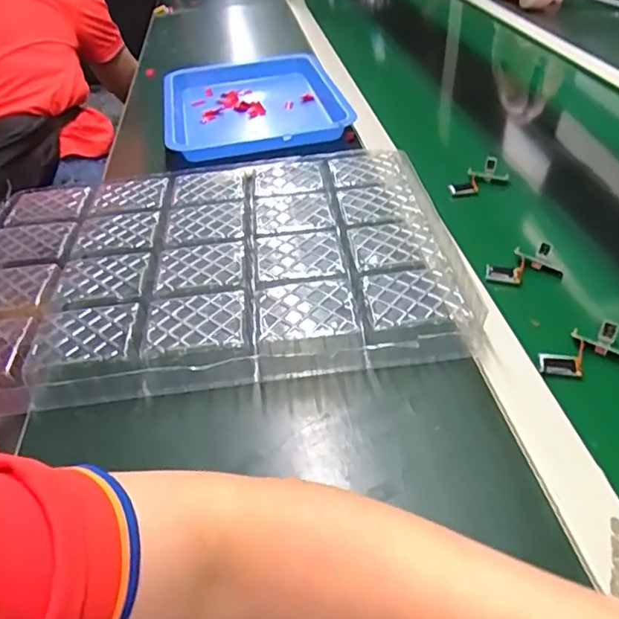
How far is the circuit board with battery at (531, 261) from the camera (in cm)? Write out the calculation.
Edge pixels: (484, 274), (559, 262)
Real span ≈ 7.2 cm
Apparent span = sqrt((559 - 484)^2 + (274 - 262)^2) = 76 px
Focal length ≈ 560 px
Distance from the camera = focal length * real span / apparent span = 560 * 7.2 / 76 = 53.1 cm
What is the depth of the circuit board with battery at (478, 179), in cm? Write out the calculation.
Edge pixels: (449, 193), (497, 160)
Real span ≈ 6.8 cm
Apparent span = sqrt((497 - 449)^2 + (193 - 160)^2) = 58 px
Distance from the camera = focal length * real span / apparent span = 560 * 6.8 / 58 = 65.7 cm
